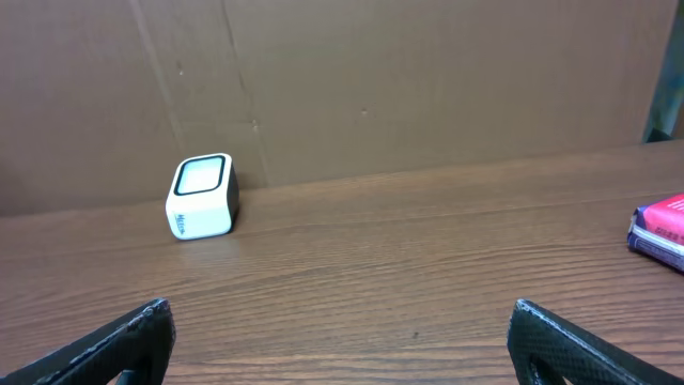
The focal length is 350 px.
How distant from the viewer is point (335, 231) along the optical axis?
481mm

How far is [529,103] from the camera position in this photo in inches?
22.46

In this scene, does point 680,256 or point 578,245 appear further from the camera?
point 578,245

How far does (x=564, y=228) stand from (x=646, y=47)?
35.1cm

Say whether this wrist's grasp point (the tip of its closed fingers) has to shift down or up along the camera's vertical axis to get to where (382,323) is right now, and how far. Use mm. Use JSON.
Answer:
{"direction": "down", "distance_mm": 89}

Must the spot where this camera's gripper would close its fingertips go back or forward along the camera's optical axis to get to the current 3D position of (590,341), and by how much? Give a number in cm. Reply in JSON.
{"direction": "back", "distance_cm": 2.6}

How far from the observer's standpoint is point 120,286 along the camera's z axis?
43.2 cm

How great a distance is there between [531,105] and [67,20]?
759 mm

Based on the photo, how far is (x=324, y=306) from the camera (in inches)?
13.97

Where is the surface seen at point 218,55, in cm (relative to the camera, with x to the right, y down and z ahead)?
(-19.4, -21.9, 55.6)

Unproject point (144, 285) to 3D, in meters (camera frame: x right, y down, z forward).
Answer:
(-0.241, 0.116, 0.427)

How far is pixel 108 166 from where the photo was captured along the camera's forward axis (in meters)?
0.65

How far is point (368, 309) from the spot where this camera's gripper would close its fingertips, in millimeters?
262

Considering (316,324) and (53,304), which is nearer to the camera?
(316,324)

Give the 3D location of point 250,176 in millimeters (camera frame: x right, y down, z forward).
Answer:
(-165, -27, 647)

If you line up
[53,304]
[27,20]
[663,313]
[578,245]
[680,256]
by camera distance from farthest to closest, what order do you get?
[27,20], [53,304], [578,245], [680,256], [663,313]

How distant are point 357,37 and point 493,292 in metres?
0.41

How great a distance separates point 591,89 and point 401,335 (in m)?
0.52

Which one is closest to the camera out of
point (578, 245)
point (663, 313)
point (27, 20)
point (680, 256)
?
point (663, 313)

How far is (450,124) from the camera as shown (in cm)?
59.1

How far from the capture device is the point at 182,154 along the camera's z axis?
2.076 ft

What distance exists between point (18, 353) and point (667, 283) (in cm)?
63.7

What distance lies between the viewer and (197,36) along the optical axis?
545 millimetres

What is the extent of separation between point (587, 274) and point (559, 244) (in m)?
0.05

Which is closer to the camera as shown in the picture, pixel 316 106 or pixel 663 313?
pixel 663 313

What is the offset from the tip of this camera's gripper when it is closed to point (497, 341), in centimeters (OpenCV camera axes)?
(13.3, 9.1, 19.4)

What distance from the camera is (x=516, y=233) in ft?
1.37
